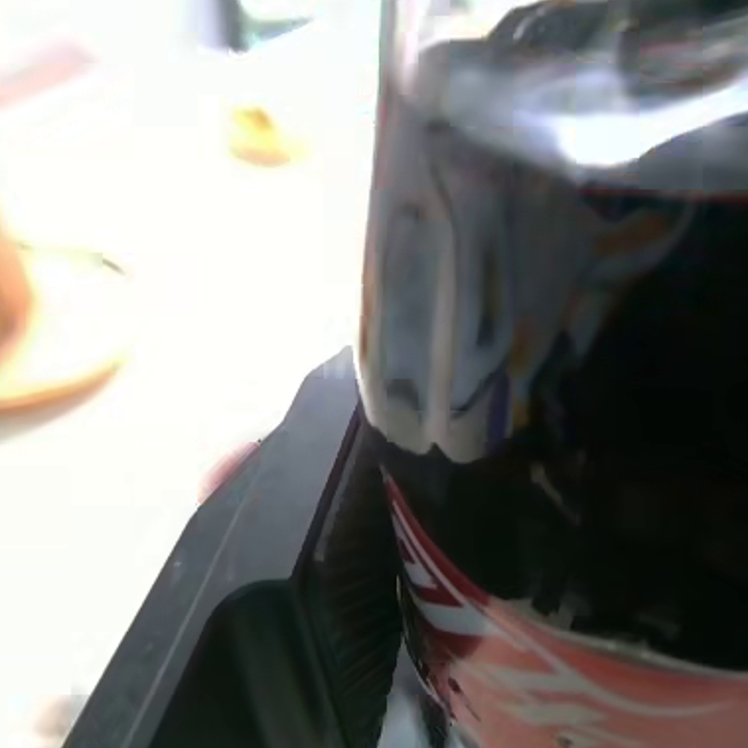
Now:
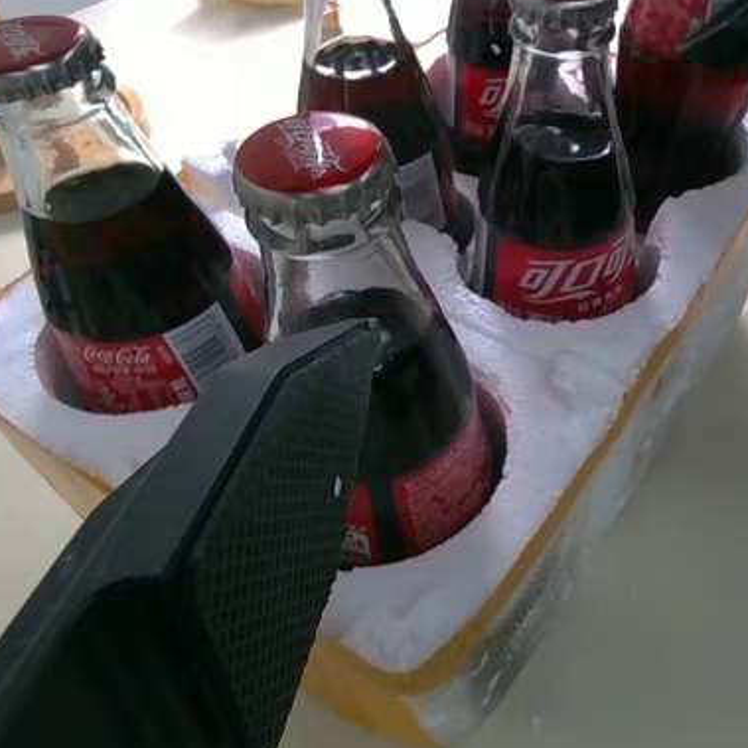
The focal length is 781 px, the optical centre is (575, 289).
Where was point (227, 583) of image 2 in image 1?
on the gripper
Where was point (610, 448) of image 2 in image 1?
out of view
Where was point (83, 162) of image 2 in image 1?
hidden
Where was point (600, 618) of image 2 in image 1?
out of view
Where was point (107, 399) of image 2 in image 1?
out of view
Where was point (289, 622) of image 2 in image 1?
on the gripper
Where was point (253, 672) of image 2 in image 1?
on the gripper
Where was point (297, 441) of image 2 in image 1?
on the gripper
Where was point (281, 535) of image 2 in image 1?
on the gripper
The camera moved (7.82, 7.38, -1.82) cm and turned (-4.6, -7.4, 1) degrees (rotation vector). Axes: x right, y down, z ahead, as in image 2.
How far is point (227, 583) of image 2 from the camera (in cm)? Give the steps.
Same point in image 1: it moves with the camera, so can't triangulate
Depth ≈ 6.2 cm
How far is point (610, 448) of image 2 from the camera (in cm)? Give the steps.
Same point in image 1: out of view, so can't triangulate
Depth ≈ 21.0 cm
